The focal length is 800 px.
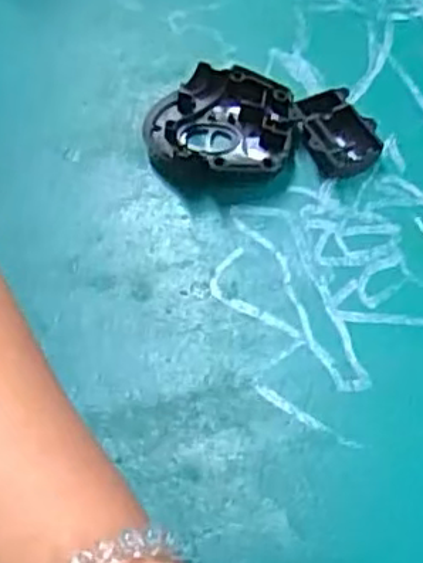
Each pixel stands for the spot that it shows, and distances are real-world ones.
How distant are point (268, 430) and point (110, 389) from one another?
0.059m

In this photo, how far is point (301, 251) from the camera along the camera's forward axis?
12.38 inches

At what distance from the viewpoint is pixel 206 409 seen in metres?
0.279

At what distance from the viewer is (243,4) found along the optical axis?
402 millimetres

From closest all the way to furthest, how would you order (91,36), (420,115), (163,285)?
1. (163,285)
2. (420,115)
3. (91,36)

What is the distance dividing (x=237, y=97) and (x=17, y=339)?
0.154 meters

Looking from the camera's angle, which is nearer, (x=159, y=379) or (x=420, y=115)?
(x=159, y=379)

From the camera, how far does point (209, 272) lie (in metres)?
0.312

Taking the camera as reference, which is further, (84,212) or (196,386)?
(84,212)

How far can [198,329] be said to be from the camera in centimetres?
29.9

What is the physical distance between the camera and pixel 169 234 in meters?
0.326

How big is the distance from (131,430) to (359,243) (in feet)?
0.377

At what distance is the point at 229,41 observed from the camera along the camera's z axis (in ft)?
1.249

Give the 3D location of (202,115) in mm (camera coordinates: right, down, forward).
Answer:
(-3, -69, 352)

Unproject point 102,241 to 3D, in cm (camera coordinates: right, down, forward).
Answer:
(-4.2, -1.5, 32.8)

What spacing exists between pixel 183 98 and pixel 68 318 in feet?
0.357

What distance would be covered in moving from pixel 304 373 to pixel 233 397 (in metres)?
0.027

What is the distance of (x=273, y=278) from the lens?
1.013 ft

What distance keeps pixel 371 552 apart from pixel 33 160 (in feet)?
0.717

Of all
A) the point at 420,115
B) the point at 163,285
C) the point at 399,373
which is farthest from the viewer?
the point at 420,115

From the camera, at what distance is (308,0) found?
402 millimetres

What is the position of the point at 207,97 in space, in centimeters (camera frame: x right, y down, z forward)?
(-0.1, -7.6, 35.2)

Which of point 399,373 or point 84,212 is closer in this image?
point 399,373
